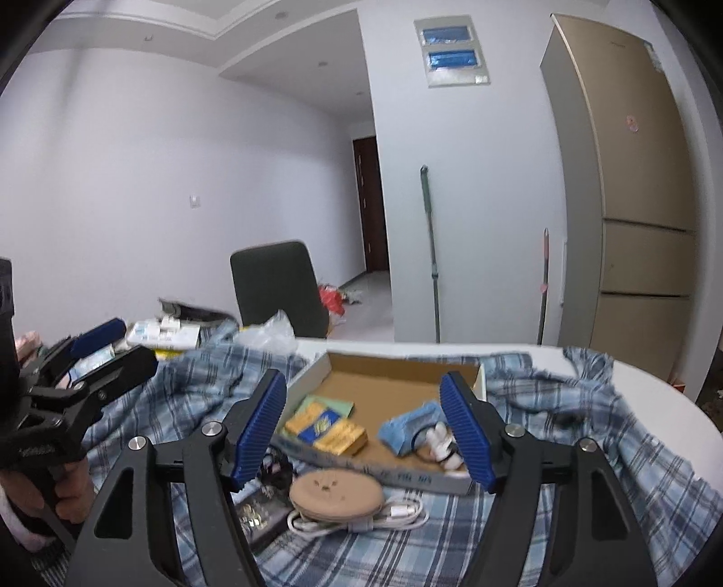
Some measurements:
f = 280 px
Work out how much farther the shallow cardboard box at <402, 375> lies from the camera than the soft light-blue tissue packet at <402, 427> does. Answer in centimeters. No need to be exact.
Roughly 12 cm farther from the camera.
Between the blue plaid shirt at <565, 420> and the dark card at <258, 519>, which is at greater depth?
That would be the blue plaid shirt.
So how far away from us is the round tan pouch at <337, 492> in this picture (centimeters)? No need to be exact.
That's 19 cm.
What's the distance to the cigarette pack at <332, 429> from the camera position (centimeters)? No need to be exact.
28 cm.
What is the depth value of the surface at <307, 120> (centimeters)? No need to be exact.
Around 275 cm.
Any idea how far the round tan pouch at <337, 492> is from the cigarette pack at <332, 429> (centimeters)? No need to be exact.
Approximately 9 cm.
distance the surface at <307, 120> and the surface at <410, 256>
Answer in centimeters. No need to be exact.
They're about 249 cm apart.
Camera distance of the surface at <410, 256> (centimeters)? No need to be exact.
142 cm, roughly.
